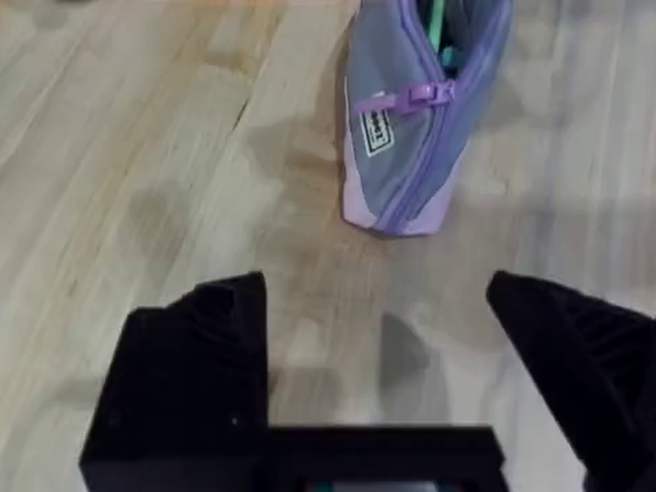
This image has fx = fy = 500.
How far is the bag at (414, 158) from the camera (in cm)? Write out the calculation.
Actual span ≈ 12.5 cm
Edges: (405, 236), (429, 41)
Apparent span = √((429 - 405)² + (236 - 41)²) = 196 px
Distance from the camera = focal length · actual span / apparent span = 500 · 12.5 / 196 = 31.9 cm
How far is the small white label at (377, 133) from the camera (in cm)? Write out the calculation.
Actual span ≈ 2.7 cm
Edges: (373, 111), (381, 150)
Apparent span = √((381 - 373)² + (150 - 111)²) = 40 px
Distance from the camera = focal length · actual span / apparent span = 500 · 2.7 / 40 = 33.8 cm
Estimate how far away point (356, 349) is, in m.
0.33
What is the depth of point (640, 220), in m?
0.38
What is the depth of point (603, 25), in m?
0.45
